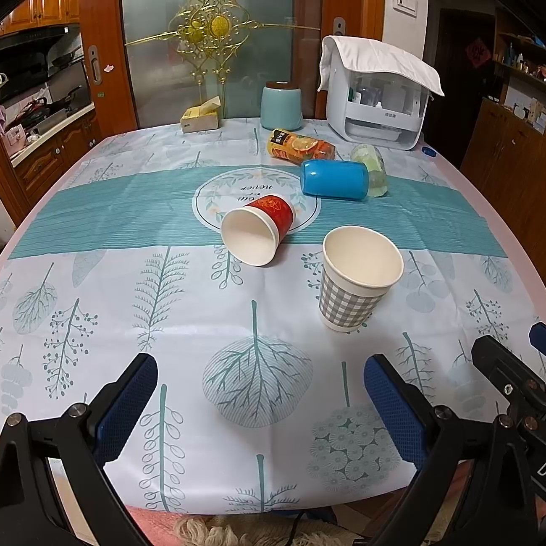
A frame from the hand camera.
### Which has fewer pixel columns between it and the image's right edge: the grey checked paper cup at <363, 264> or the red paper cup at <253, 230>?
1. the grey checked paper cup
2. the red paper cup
1.

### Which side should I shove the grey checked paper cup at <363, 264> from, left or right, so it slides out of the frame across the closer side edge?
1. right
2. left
2.

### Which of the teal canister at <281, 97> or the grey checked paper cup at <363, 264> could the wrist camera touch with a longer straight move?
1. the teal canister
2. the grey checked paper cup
1.

